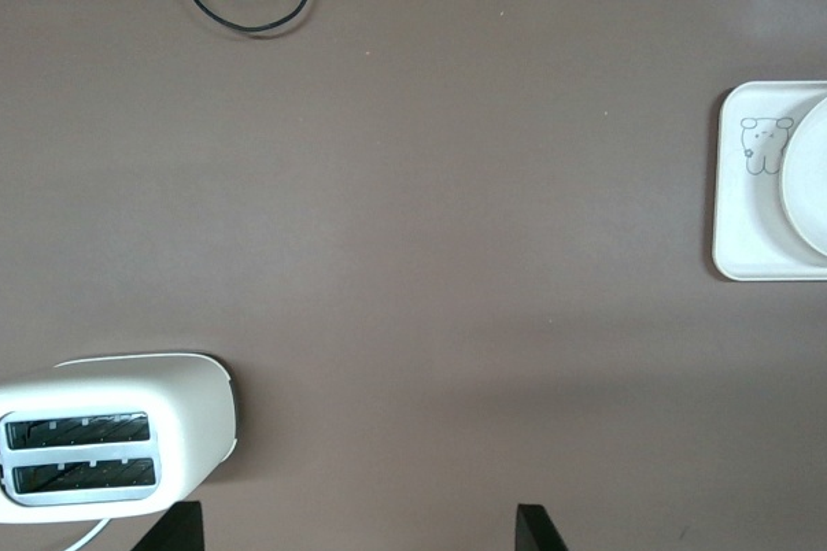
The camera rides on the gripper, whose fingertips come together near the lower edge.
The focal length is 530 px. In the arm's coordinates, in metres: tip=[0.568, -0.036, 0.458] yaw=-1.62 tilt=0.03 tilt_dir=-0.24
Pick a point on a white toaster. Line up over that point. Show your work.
White toaster: pixel (87, 447)
Going straight down, the gripper lands at: (382, 365)
Gap right in the image ≈ -0.268 m
Gap up in the image ≈ -0.053 m
Image right, in the arm's axes = (cos(yaw), sin(yaw)) = (cos(-1.62), sin(-1.62)) = (-0.049, -0.999)
Image up, in the arm's axes = (-sin(yaw), cos(yaw)) = (0.999, -0.049)
Move = gap right * image right + gap up * image up = -0.268 * (-0.049, -0.999) + (-0.053) * (0.999, -0.049) = (-0.040, 0.270) m
Target = tip + move = (0.568, -0.036) + (-0.040, 0.270) = (0.528, 0.234) m
Length of the move = sqrt((-0.040)^2 + 0.270^2) = 0.273 m
Lined up to begin with (within 0.02 m)? 0.273 >= 0.02, so no
